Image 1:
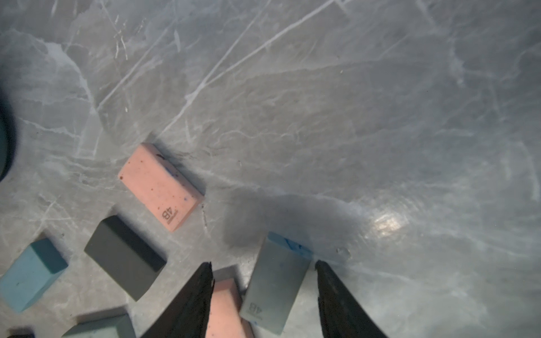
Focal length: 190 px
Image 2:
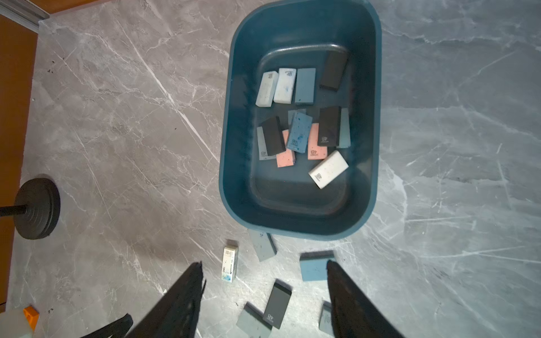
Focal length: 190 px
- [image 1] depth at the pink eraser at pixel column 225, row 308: 10.6 centimetres.
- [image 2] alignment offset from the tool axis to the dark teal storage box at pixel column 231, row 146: 4.2 centimetres left, then 0.3 centimetres up.
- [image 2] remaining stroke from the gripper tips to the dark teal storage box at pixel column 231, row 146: 15.4 centimetres.
